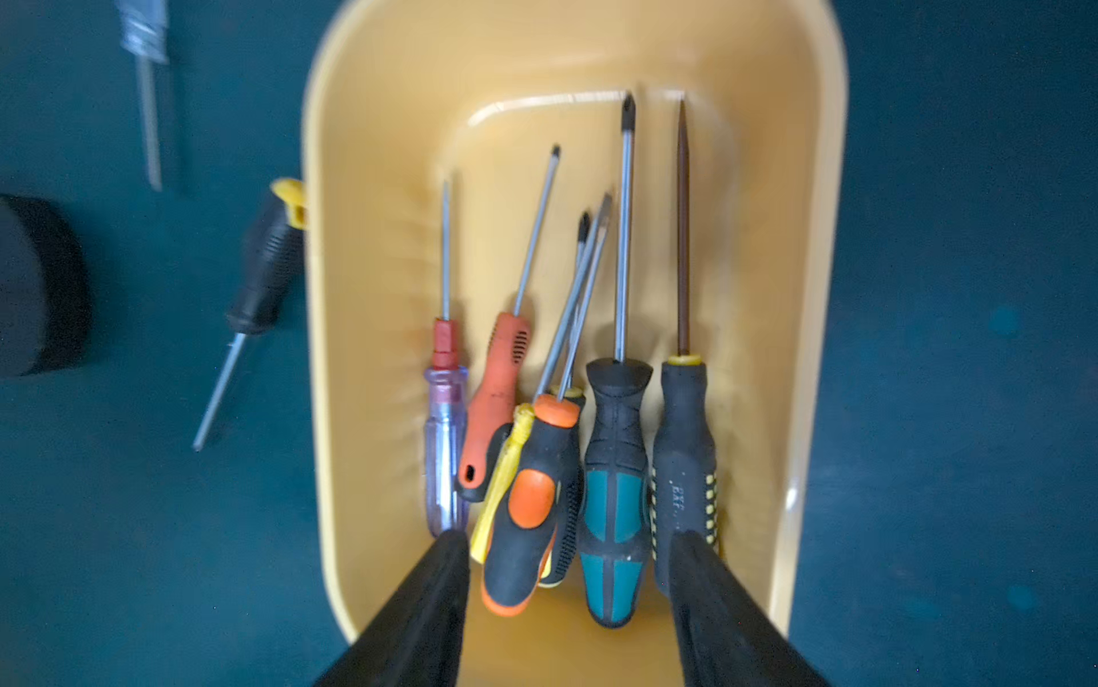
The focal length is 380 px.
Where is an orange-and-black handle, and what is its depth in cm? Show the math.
Location: (524, 528)
Opposite edges: (503, 498), (558, 515)
Span in pixels = √((558 − 503)² + (515 − 498)²) = 58 px
Real span ≈ 2.4 cm
Depth = focal length × real span / span in pixels = 380 × 2.4 / 58 = 15.7 cm
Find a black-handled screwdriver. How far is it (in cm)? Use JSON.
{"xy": [684, 454], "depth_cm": 15.8}
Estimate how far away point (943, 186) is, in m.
0.151
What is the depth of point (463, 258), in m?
0.198
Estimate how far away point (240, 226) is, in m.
0.239
